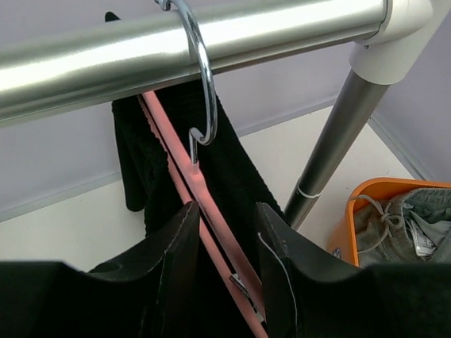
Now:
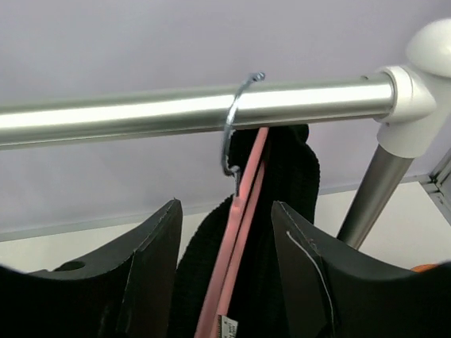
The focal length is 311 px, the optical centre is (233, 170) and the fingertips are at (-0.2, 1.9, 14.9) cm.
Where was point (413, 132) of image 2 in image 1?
[397, 53]
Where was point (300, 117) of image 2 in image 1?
[278, 49]
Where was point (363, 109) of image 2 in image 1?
[350, 30]
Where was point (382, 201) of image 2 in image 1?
[350, 139]
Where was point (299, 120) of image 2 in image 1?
[276, 55]
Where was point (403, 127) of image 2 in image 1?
[387, 47]
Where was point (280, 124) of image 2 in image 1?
[256, 62]
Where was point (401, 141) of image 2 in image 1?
[382, 66]
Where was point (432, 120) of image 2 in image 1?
[421, 34]
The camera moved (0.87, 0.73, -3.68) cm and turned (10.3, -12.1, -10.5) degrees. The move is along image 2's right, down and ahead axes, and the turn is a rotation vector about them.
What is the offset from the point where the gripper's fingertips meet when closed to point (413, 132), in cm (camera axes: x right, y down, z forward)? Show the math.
In image 1: (397, 53)
Lens distortion: small
With the camera's turn undone = (397, 53) rotated by (-10.3, 12.1, 10.5) degrees = (499, 141)
Disparity in x = 499 - 413 = 86 px
Pixels from centre = 499 - 233 = 266 px
Depth = (focal length * move right - pixels from centre * move ahead) / disparity = (311 * 0.87 - 266 * (-3.68)) / 86 = (270.57 - (-978.88)) / 86 = 1249.45 / 86 = 14.5 cm
Right of the camera = (x - centre x) * depth / focal length = (413 - 233) * 14.5 / 311 = 8.4 cm
Down from the camera = (y - centre y) * depth / focal length = (132 - 170) * 14.5 / 311 = -1.8 cm
From the fingertips = (right, down, depth) - fingertips = (8.4, -1.8, 14.5) - (-0.2, 1.9, 14.9) = (8.6, -3.7, -0.4) cm
Between the fingers? no
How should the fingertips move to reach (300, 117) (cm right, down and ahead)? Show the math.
In image 1: (278, 49)
Lens distortion: small
With the camera's turn undone = (278, 49) rotated by (-10.3, 12.1, 10.5) degrees = (361, 121)
Disparity in x = 361 - 300 = 61 px
Pixels from centre = 361 - 233 = 128 px
Depth = (focal length * move right - pixels from centre * move ahead) / disparity = (311 * 0.87 - 128 * (-3.68)) / 61 = (270.57 - (-471.04)) / 61 = 741.61 / 61 = 12.2 cm
Right of the camera = (x - centre x) * depth / focal length = (300 - 233) * 12.2 / 311 = 2.6 cm
Down from the camera = (y - centre y) * depth / focal length = (117 - 170) * 12.2 / 311 = -2.1 cm
From the fingertips = (right, down, depth) - fingertips = (2.6, -2.1, 12.2) - (-0.2, 1.9, 14.9) = (2.8, -4.0, -2.7) cm
Between the fingers? no
